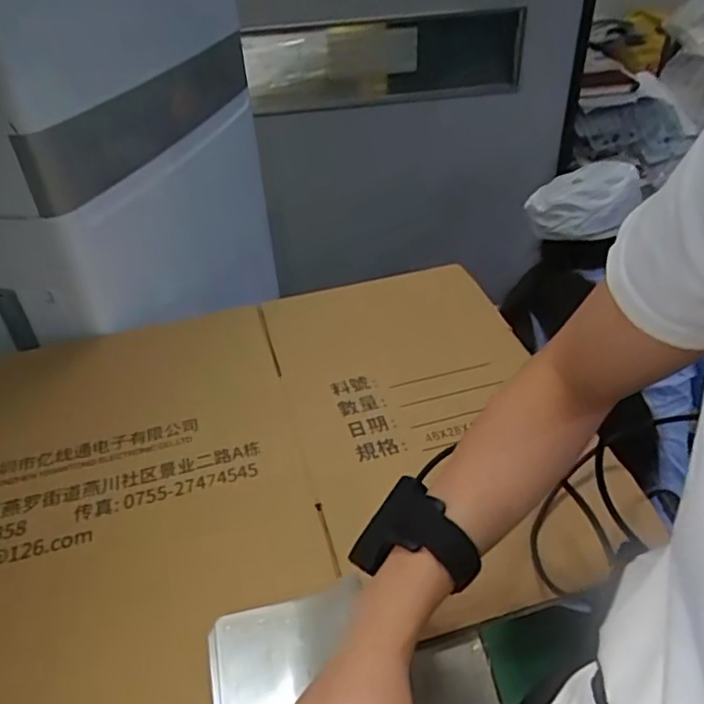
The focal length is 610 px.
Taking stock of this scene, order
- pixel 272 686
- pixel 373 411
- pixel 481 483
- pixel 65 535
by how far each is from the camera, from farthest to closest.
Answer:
pixel 373 411
pixel 65 535
pixel 272 686
pixel 481 483

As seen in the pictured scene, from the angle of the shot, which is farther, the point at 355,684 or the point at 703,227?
the point at 355,684

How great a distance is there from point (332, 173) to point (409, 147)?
0.521ft

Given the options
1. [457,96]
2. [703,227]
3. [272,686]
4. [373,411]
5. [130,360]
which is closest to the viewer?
[703,227]

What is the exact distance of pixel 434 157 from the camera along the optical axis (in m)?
1.210

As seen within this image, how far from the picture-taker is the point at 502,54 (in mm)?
1251

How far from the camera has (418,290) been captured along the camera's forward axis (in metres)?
0.747

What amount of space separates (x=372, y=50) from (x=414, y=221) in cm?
37.4

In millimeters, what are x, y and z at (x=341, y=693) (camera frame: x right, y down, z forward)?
(-5, 177, 314)

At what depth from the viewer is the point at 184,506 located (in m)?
0.544

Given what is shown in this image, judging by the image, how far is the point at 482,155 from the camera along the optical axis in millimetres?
1245

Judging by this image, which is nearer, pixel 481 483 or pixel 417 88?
pixel 481 483

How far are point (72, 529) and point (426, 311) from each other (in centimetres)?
44.5

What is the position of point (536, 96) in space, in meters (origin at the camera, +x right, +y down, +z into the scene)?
(0.364, -0.502, 1.191)

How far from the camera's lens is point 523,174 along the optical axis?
1.314 meters

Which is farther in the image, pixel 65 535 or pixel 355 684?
pixel 65 535

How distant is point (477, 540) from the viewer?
1.181 ft

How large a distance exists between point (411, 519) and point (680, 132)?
1.221 m

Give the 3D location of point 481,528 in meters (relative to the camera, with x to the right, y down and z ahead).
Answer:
(0.077, 0.105, 0.360)

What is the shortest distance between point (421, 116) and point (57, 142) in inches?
28.89

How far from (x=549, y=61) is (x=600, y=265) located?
43.7 cm

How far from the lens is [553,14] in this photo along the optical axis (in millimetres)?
1085

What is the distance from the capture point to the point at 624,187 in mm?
968
